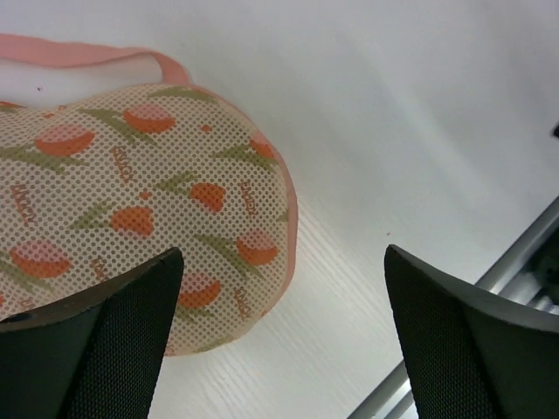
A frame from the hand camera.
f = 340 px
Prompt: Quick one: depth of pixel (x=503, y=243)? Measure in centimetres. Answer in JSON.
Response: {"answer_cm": 32}

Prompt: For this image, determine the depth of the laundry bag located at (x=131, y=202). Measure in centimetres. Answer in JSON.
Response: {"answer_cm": 19}

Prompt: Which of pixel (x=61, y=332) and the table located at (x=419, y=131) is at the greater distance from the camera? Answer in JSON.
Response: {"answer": "table located at (x=419, y=131)"}

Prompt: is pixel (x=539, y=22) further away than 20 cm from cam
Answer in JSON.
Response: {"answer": true}

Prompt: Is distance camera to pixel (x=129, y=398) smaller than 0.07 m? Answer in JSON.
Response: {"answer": false}

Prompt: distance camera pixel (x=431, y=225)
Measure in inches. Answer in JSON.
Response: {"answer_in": 12}

